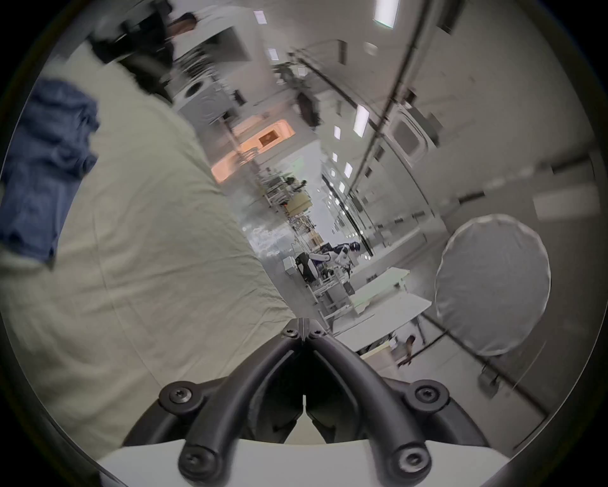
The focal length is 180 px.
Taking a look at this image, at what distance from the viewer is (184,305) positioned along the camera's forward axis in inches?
13.31

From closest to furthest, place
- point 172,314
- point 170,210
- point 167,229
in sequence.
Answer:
point 172,314
point 167,229
point 170,210

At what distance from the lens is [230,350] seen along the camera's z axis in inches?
16.07

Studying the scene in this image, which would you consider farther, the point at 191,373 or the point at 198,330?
the point at 198,330

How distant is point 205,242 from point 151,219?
0.765ft

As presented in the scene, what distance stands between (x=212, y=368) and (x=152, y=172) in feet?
1.774

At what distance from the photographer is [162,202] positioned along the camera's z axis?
38.9 centimetres

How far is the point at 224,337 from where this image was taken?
16.43 inches

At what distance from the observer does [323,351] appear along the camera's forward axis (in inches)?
2.86

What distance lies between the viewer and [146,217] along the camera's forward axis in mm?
311

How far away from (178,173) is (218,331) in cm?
54.4

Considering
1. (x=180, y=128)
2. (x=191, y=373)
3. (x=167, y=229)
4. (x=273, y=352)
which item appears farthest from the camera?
(x=180, y=128)

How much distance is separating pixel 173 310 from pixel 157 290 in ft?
0.177

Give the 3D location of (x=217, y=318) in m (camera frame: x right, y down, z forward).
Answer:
(-0.242, 0.208, 0.437)

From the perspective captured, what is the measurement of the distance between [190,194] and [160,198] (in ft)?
0.618

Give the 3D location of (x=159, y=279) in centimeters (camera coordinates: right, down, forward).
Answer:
(-30.9, 7.5, 29.7)

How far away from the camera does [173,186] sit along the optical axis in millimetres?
459

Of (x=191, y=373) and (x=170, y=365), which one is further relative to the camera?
(x=191, y=373)

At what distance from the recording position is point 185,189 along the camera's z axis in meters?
0.529

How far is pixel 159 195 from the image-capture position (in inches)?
14.90

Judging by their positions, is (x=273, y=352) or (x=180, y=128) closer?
(x=273, y=352)

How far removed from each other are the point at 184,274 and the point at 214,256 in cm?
19.2

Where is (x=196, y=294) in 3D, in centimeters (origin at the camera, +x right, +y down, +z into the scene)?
(-27.8, 13.0, 40.0)
